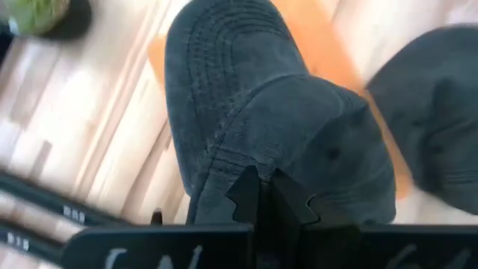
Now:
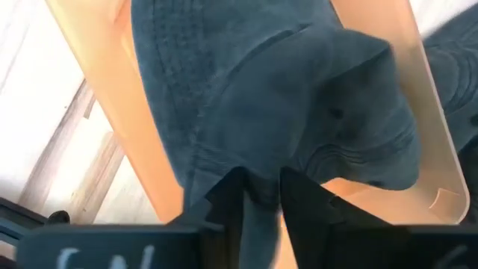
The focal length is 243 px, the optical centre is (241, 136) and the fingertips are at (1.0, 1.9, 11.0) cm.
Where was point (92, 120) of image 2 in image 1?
[171, 150]
